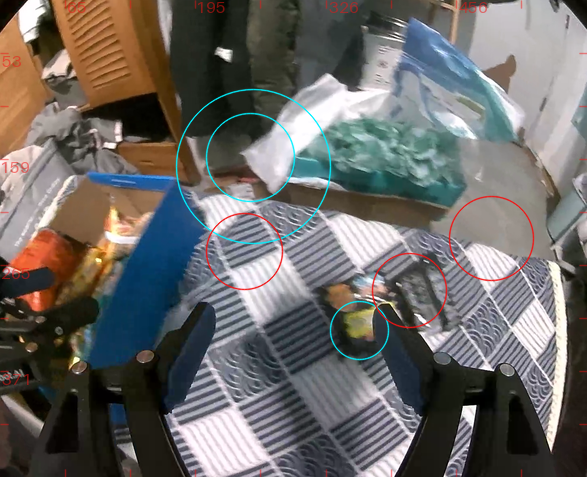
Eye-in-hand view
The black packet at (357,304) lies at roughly 271 mm from the camera.
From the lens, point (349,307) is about 269 mm away.
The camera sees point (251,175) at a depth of 809 mm.
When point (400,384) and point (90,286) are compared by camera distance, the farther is point (90,286).
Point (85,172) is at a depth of 683 mm.
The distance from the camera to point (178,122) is 694 mm.
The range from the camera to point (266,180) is 486 mm.
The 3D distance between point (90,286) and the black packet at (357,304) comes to 363 mm.
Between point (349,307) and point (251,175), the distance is 646 mm.
